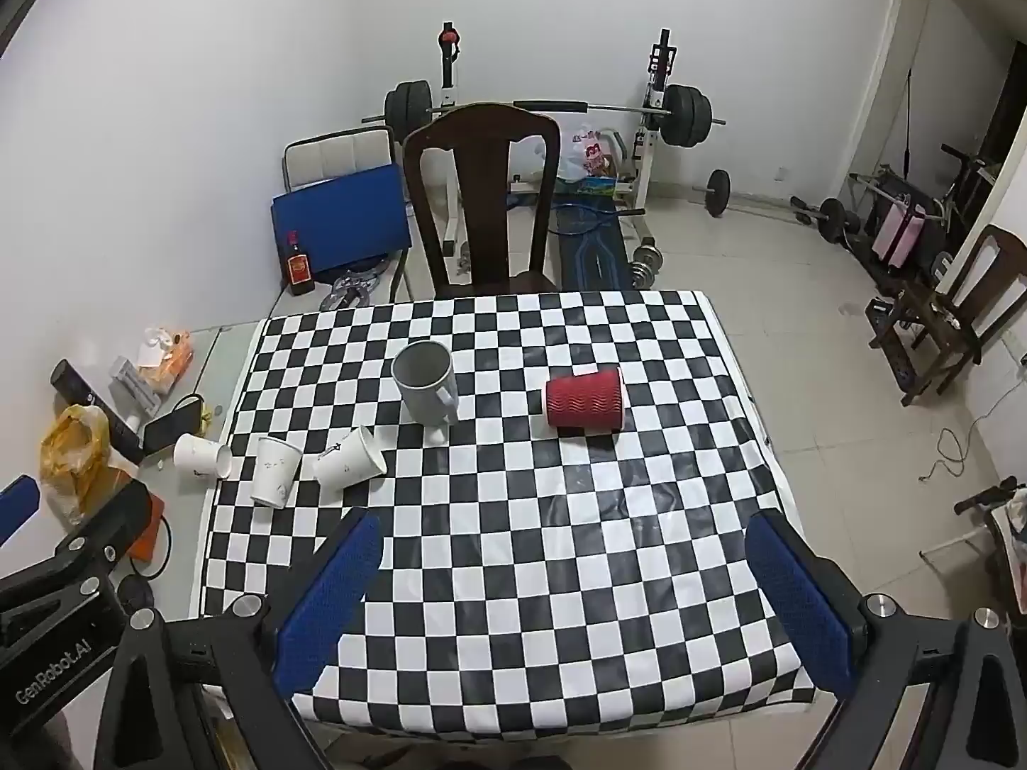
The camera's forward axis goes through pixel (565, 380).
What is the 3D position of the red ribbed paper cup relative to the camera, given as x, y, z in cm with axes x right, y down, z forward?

3.2, 2.0, 57.1

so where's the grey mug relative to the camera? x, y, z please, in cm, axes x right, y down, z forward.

-19.5, -2.7, 58.8

